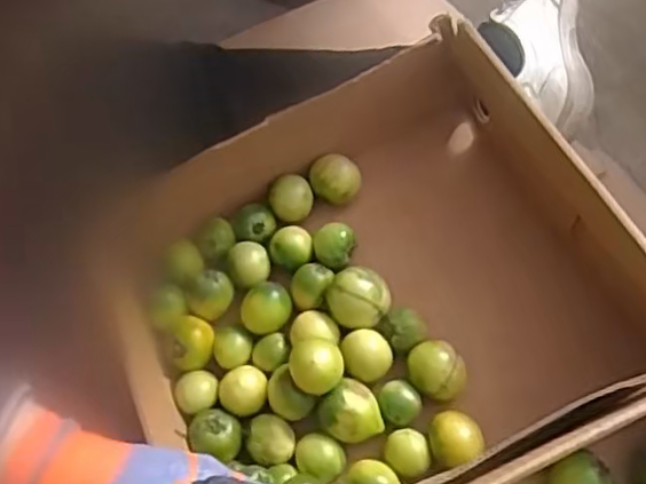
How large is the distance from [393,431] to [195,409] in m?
0.143

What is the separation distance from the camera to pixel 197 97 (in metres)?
0.604

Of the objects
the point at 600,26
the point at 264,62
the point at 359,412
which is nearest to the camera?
the point at 359,412

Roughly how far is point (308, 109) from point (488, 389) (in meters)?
0.257

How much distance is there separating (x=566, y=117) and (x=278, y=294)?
0.296 meters

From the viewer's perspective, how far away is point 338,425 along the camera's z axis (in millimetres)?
534

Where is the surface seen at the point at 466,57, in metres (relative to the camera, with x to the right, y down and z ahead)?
(0.108, -0.140, 0.560)

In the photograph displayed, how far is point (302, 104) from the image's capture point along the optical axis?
20.96 inches

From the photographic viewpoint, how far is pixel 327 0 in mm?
742

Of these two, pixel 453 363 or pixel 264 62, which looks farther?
pixel 264 62

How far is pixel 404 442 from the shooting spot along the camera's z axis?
1.757 ft

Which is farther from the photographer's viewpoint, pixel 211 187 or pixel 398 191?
pixel 398 191

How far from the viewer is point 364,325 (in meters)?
0.557

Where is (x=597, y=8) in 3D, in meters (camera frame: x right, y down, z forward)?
(0.307, -0.265, 0.839)

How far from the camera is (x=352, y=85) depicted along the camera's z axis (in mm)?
532

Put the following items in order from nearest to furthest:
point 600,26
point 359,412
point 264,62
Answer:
point 359,412, point 264,62, point 600,26

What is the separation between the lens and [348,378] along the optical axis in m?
0.549

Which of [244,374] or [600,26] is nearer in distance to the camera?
[244,374]

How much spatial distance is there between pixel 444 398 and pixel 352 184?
17.1 centimetres

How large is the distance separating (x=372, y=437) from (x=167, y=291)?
0.183m

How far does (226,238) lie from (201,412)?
0.436 ft

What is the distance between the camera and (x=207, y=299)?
1.897 feet

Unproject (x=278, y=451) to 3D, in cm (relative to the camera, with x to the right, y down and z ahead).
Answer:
(-3.3, 14.3, 53.9)
